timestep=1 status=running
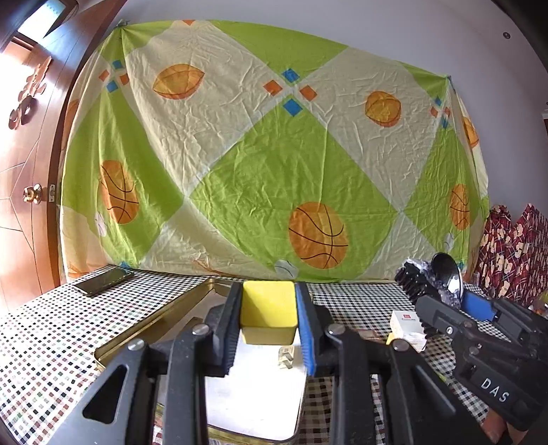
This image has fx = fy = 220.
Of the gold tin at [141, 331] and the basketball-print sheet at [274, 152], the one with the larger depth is the basketball-print sheet.
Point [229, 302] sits ten centimetres from the camera.
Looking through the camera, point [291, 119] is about forty-seven centimetres away.
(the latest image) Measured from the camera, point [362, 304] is forty-two centimetres away.
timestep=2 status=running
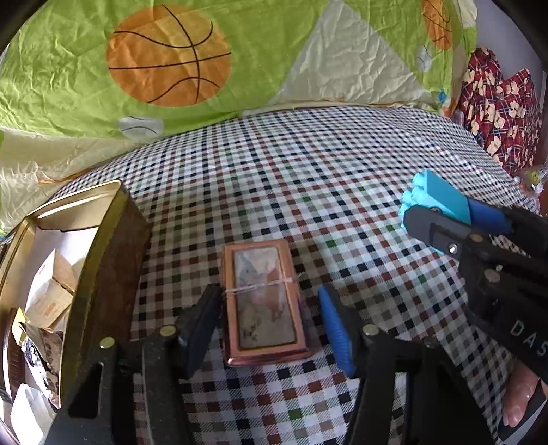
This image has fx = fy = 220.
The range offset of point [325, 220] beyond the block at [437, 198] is seven centimetres.
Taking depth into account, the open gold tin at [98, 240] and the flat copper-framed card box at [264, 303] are ten centimetres apart.
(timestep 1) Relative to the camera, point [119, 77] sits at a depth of forty-one centimetres.
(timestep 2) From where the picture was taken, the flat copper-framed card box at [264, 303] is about ten centimetres away.
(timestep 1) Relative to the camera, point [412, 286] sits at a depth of fourteen centimetres.
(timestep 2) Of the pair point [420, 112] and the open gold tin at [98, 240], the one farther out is point [420, 112].
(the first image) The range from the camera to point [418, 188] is fifty-two centimetres.
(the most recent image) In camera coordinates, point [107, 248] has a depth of ten centimetres.
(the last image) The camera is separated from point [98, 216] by sixteen centimetres.
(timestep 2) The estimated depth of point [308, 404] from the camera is eight centimetres.
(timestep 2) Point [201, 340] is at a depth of eight centimetres.
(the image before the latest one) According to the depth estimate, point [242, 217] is forty-nine centimetres from the camera.
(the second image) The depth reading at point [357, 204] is seventeen centimetres.
